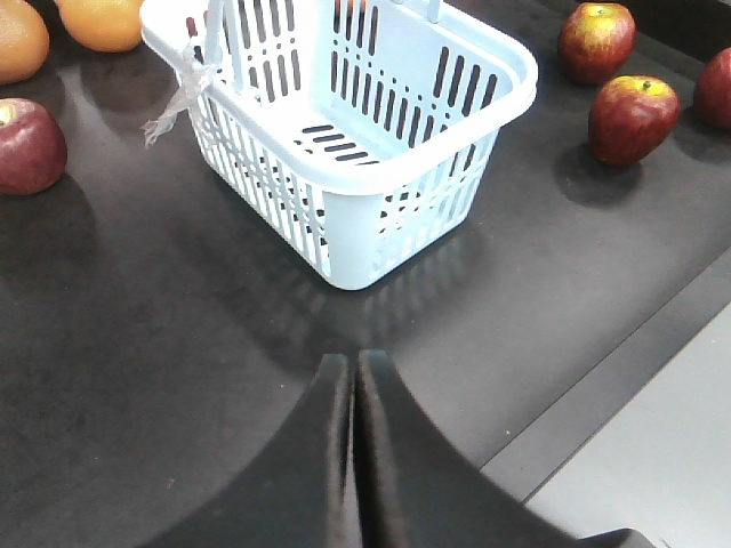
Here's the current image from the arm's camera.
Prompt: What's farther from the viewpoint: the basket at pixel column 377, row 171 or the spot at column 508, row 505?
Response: the basket at pixel column 377, row 171

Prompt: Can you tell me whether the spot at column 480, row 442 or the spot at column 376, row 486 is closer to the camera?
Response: the spot at column 376, row 486

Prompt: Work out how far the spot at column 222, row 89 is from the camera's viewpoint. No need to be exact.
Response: 14 inches

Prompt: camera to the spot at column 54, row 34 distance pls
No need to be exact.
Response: 26 inches

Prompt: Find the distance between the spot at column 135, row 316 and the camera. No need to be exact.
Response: 17 inches

